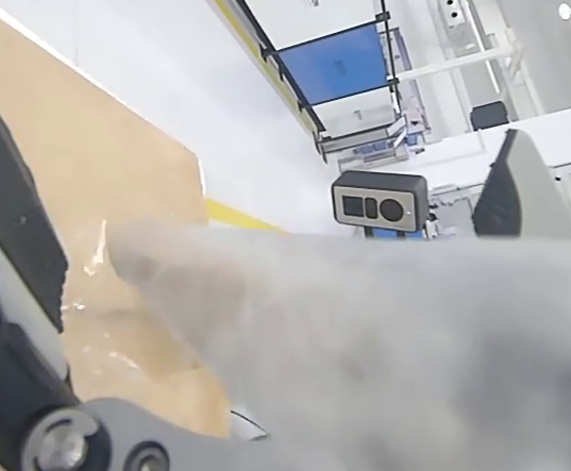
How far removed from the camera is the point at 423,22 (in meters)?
6.247

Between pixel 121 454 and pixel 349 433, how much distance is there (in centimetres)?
2.8

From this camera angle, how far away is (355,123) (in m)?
5.677

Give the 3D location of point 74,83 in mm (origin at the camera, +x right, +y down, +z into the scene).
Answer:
(-107, -76, 244)

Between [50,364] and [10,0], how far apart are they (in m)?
1.567

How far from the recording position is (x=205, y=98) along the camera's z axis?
8.940 feet

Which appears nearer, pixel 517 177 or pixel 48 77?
pixel 517 177

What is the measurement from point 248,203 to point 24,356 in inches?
121.59

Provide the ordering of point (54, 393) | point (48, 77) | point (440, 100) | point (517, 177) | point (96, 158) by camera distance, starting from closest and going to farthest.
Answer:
point (54, 393)
point (517, 177)
point (48, 77)
point (96, 158)
point (440, 100)

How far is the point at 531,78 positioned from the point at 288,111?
3633 millimetres

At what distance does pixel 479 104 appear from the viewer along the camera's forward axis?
6680mm

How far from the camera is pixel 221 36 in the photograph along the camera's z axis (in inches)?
124.54

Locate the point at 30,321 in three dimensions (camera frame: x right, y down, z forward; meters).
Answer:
(-0.042, 0.014, 0.085)

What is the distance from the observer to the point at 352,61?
4.434 meters

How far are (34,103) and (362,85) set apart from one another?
16.375 ft

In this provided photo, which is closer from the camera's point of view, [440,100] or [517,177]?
[517,177]

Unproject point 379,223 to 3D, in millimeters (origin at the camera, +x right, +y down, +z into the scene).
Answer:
(68, -9, 382)

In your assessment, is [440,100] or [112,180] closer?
[112,180]

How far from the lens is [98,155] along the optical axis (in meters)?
0.258

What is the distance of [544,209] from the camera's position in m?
0.099

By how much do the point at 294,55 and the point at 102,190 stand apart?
4.204 m

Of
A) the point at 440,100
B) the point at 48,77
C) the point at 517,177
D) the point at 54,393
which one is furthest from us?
the point at 440,100

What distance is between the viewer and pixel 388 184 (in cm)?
37.2
